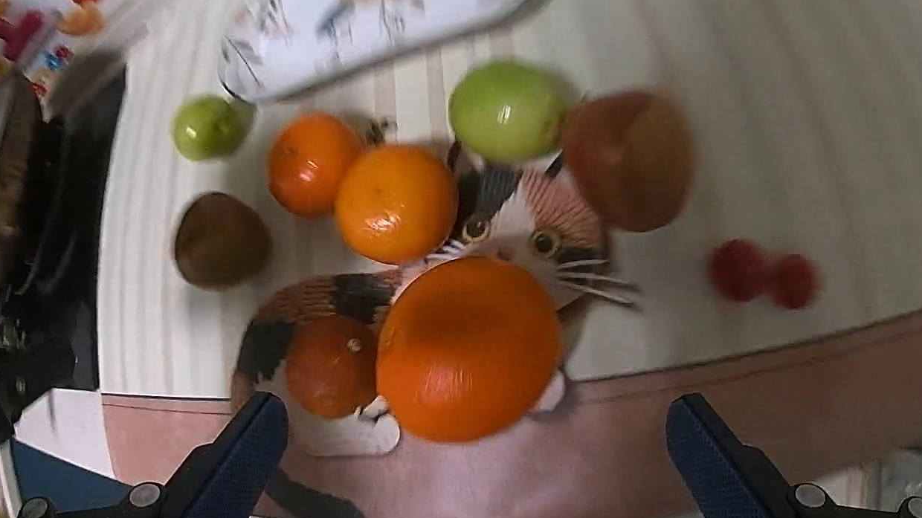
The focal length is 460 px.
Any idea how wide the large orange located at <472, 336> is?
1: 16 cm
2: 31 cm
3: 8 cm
3

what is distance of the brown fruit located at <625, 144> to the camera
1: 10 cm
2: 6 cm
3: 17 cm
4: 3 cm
3

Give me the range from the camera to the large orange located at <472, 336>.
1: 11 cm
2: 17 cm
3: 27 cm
2

